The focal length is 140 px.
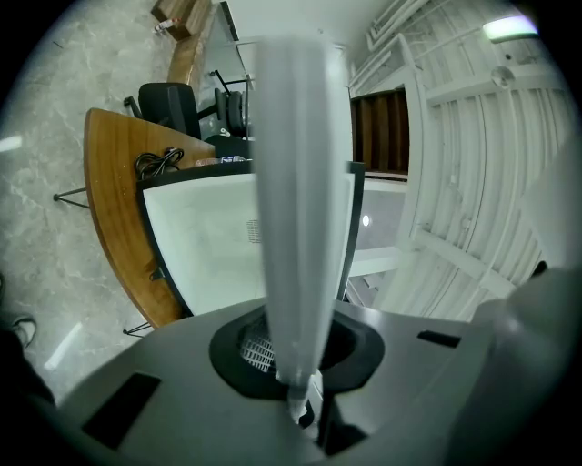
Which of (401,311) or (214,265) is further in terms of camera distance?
(401,311)

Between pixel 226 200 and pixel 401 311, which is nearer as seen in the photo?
pixel 226 200

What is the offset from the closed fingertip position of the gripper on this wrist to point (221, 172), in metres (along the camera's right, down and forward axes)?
(-0.124, -0.150, 0.091)

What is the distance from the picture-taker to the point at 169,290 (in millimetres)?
290

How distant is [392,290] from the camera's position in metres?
1.837

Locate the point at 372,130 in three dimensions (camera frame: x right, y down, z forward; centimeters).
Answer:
(130.3, -163.9, 175.0)

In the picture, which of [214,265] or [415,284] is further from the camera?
[415,284]

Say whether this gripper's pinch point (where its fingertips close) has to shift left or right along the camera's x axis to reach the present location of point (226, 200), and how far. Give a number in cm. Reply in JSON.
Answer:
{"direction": "left", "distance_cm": 21.6}

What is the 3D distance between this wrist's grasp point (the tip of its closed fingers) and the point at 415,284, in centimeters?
251.3

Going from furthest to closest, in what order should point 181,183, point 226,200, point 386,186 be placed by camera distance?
1. point 386,186
2. point 226,200
3. point 181,183

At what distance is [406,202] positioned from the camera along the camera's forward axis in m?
1.470

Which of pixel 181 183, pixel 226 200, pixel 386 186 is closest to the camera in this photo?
pixel 181 183

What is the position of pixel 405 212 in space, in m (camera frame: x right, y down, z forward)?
(1.504, -0.249, 1.521)

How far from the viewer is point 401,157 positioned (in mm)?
1498

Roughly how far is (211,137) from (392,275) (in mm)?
2807

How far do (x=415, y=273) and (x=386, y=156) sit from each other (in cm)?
184.9

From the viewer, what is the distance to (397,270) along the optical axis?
1.678 metres

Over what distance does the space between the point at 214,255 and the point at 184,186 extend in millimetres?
337

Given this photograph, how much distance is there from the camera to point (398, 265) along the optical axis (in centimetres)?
164.5

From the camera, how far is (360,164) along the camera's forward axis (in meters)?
0.215

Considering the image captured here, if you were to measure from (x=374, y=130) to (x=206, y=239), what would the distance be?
262.7 cm

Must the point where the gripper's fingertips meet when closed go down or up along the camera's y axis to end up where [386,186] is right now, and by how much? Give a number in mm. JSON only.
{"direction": "up", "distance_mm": 634}

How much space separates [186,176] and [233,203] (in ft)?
0.723

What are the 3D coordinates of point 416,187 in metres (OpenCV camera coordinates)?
(1.507, -0.524, 1.282)

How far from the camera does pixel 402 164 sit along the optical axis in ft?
5.032

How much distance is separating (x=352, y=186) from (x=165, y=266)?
44.2 cm

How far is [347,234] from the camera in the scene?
26.6 centimetres
